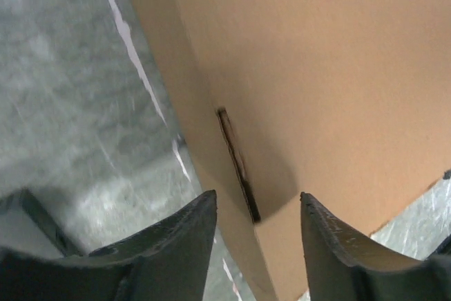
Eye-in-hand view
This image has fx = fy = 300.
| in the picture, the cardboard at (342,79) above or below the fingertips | above |
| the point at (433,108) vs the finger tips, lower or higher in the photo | higher |
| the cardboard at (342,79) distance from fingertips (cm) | 8 |
